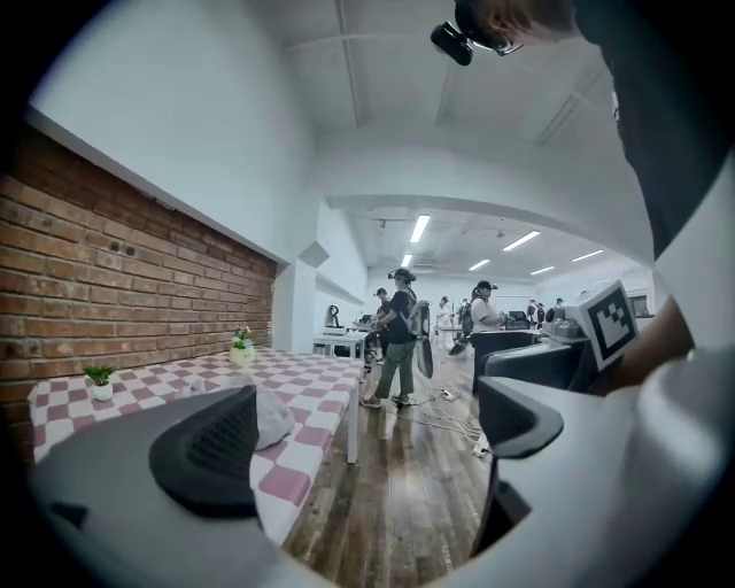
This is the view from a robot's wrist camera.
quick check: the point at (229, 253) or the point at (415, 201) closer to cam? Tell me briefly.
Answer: The point at (229, 253) is closer to the camera.
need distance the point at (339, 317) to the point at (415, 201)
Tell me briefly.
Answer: About 2.57 metres.
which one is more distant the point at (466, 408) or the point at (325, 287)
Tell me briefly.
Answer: The point at (325, 287) is the farther one.
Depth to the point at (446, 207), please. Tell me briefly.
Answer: The camera is 1.57 metres from the point at (446, 207).
